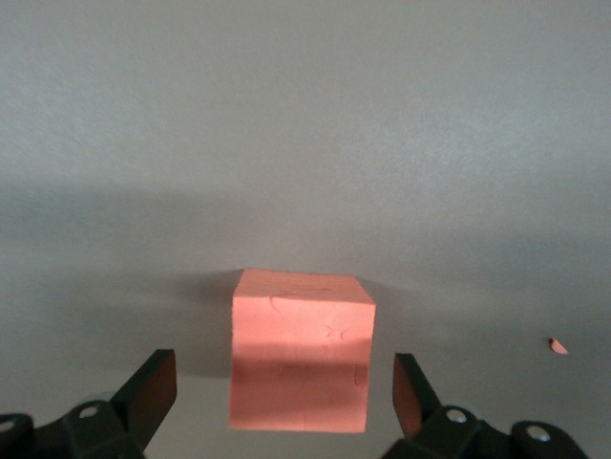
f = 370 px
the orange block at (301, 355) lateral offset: Right: 7 mm.
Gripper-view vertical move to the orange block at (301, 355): Up.
